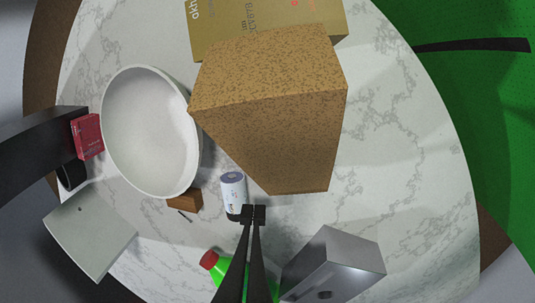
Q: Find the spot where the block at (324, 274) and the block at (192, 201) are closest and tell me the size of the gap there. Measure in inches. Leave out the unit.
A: 6
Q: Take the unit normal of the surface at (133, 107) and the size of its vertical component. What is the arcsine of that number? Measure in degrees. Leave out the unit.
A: 56
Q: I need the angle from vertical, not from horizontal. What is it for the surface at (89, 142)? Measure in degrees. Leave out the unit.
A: 0
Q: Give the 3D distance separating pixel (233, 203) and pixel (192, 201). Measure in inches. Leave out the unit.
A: 2
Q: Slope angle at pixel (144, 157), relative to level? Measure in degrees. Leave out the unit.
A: 40
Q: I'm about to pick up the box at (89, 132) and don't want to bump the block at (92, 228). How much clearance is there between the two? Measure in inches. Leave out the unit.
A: 5
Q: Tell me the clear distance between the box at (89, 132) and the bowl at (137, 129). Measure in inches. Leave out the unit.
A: 3
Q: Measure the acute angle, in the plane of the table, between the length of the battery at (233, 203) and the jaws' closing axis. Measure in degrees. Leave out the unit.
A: 86
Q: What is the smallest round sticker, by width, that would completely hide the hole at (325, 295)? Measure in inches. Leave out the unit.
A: 1
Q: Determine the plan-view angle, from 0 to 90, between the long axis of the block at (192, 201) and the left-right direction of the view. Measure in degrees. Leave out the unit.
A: 2
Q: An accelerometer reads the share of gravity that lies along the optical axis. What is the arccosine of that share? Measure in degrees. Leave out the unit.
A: 24
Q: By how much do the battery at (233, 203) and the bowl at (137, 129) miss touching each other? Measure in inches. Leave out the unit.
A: 1
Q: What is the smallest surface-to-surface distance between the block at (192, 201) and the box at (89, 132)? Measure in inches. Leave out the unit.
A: 6
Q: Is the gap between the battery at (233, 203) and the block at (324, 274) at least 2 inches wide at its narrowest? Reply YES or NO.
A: YES
